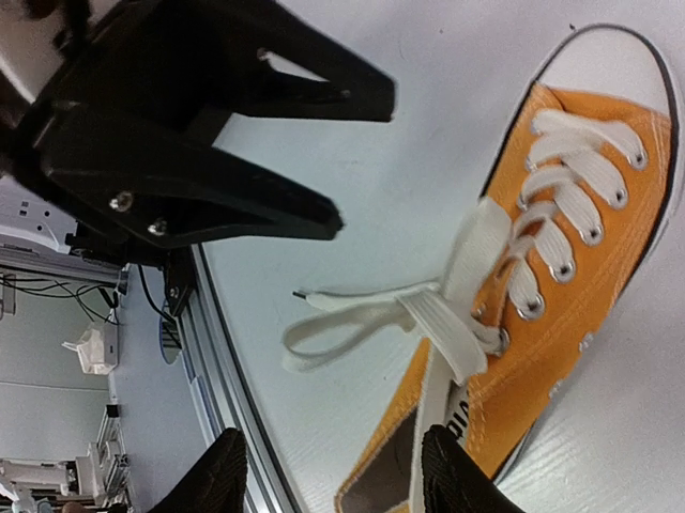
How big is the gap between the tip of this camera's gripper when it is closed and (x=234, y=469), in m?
0.031

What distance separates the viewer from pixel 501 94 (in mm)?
187

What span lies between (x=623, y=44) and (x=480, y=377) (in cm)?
14.4

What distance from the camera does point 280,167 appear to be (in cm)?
34.3

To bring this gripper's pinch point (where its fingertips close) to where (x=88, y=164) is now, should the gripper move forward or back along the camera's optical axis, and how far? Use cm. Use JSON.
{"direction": "back", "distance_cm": 1.8}

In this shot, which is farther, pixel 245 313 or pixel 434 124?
pixel 245 313

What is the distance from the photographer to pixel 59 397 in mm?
1294

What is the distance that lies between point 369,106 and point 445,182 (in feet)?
0.347

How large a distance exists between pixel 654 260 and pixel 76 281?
833 mm

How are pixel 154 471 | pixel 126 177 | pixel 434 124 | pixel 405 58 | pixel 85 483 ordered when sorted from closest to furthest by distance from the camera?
1. pixel 126 177
2. pixel 434 124
3. pixel 405 58
4. pixel 154 471
5. pixel 85 483

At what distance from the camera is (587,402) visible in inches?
5.16

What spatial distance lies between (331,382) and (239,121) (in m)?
0.346

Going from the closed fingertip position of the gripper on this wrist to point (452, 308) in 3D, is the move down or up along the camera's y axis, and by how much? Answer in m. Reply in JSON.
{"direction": "up", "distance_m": 0.036}

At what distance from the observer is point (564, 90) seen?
0.399 feet

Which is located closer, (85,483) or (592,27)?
(592,27)

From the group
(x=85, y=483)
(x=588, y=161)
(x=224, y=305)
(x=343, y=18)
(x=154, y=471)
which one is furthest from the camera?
(x=85, y=483)

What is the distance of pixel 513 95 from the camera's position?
0.181 meters

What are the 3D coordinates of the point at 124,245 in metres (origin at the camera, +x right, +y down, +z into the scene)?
(-0.260, -0.015, 0.406)

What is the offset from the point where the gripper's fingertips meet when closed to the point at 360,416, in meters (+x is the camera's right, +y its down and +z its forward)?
(0.014, 0.052, 0.130)

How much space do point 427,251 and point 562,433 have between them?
0.125 metres

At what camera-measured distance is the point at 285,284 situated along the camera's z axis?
0.304 metres

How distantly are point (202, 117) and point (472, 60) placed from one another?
17.3 centimetres

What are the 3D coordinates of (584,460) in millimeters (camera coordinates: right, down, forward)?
(115, 93, 124)

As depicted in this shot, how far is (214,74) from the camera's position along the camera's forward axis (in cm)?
12.5

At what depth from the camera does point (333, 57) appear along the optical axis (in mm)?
102

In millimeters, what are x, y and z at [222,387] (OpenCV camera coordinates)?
(-110, 127, 334)

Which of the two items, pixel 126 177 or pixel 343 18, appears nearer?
pixel 126 177
